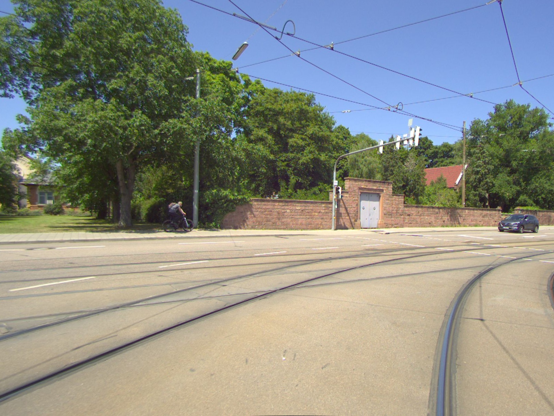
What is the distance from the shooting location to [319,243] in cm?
1522

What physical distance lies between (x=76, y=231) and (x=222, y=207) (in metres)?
7.81

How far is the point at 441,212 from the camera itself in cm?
3251

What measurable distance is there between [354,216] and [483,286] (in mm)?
20312

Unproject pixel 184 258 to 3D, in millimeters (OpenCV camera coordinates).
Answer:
(-2867, 1505, 10812)

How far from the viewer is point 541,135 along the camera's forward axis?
176ft

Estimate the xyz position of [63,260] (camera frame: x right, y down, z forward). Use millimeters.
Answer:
(-6041, 1435, 10017)

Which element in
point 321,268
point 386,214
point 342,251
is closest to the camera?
point 321,268

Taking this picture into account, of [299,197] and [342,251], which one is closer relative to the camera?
[342,251]

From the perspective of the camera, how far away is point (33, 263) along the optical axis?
9240 mm

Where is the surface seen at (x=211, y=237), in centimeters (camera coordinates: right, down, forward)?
(-347, 152, 1830)

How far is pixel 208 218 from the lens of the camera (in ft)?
74.5

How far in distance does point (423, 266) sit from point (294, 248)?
5.46 m

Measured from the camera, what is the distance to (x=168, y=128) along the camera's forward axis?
18806 millimetres

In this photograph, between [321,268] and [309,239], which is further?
[309,239]

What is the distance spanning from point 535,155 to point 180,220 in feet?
198

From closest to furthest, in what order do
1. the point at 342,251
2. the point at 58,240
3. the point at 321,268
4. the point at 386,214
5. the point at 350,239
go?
the point at 321,268 → the point at 342,251 → the point at 58,240 → the point at 350,239 → the point at 386,214

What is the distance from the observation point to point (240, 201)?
22293mm

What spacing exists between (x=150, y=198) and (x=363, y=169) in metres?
37.5

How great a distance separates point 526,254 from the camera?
41.3ft

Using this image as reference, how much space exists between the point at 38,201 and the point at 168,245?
176 feet

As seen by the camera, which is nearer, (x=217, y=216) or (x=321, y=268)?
(x=321, y=268)

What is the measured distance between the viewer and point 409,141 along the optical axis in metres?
19.5
